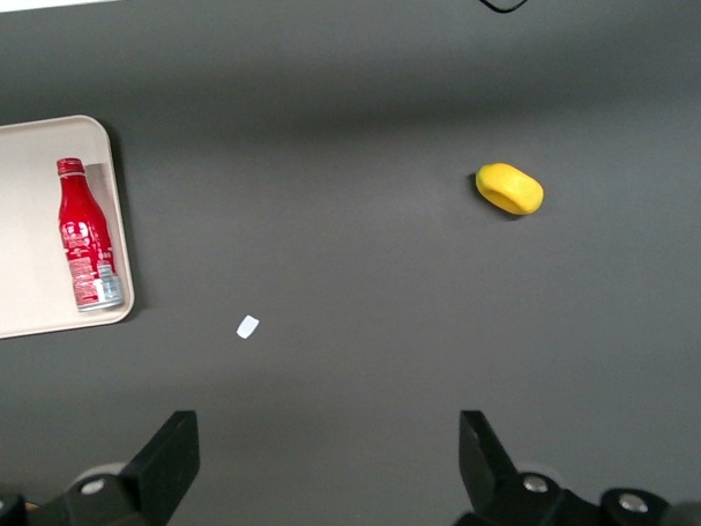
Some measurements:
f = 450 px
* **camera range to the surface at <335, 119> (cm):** 57.9
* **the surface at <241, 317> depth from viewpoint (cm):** 58.6
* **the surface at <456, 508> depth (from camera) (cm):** 59.5
